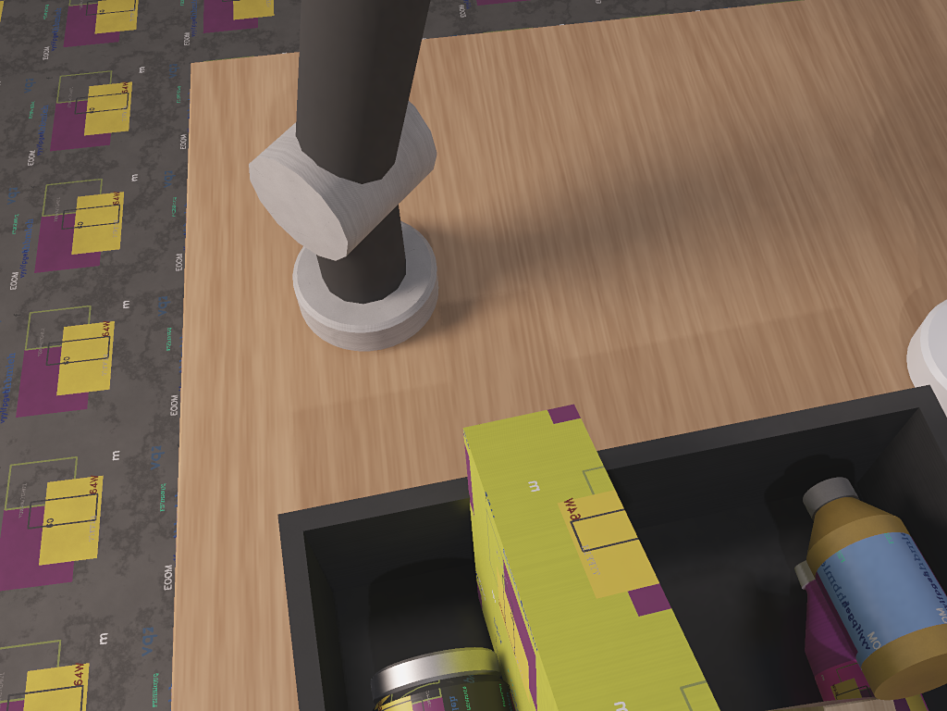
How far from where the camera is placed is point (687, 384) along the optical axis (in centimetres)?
73.0

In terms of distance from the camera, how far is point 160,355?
1.796 meters

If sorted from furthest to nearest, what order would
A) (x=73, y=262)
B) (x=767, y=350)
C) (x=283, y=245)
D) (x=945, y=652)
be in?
(x=73, y=262) > (x=283, y=245) > (x=767, y=350) > (x=945, y=652)

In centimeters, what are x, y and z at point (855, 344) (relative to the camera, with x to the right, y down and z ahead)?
(29.5, -0.8, 74.5)

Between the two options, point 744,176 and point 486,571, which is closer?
point 486,571

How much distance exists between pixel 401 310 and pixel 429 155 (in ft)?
0.429

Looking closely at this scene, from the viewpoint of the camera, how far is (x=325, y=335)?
2.434 feet

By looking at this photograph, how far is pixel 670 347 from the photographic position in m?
0.746

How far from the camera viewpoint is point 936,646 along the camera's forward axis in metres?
0.497

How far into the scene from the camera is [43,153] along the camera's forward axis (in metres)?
2.056

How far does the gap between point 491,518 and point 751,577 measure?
253mm

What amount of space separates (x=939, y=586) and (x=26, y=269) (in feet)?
5.924

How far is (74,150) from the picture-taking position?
205.9 centimetres

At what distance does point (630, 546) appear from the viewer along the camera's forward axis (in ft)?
1.504

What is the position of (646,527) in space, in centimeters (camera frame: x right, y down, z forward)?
(12.0, 11.9, 66.9)

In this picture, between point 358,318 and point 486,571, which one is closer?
point 486,571

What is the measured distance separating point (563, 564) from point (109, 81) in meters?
2.041
